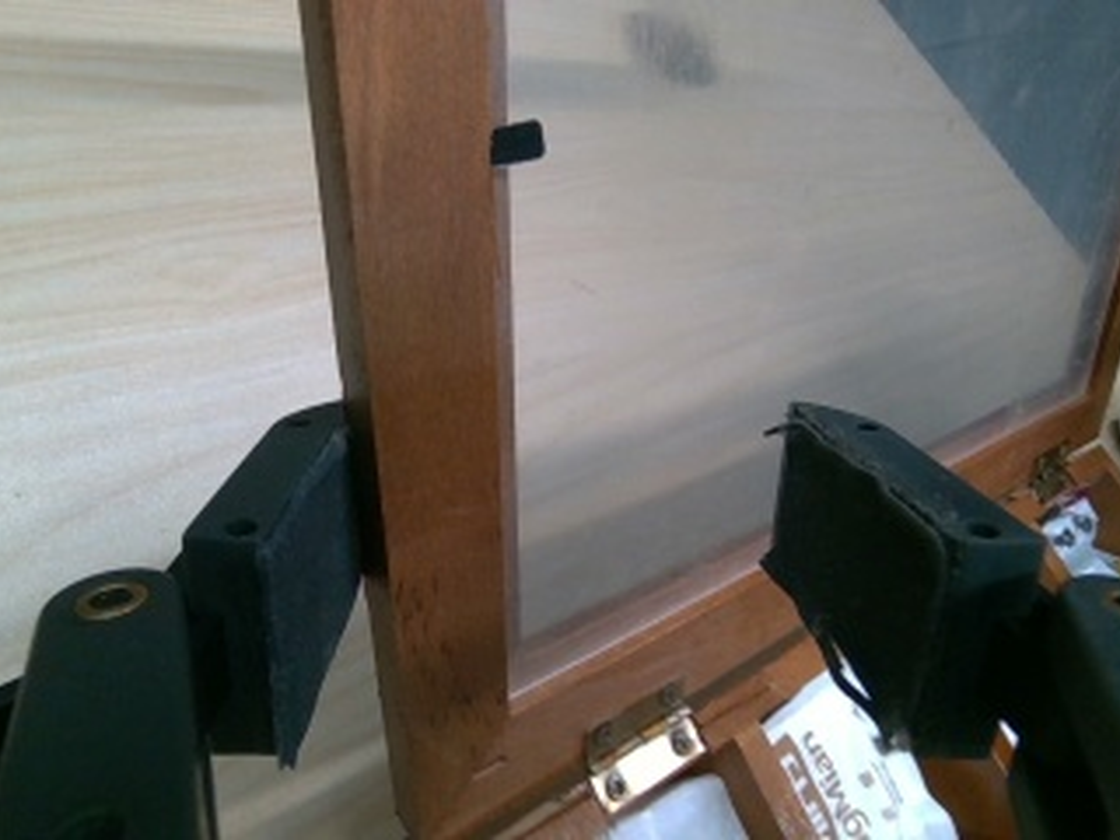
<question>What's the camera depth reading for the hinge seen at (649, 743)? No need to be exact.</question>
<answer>About 0.13m</answer>
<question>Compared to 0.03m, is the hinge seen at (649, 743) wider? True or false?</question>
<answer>False</answer>
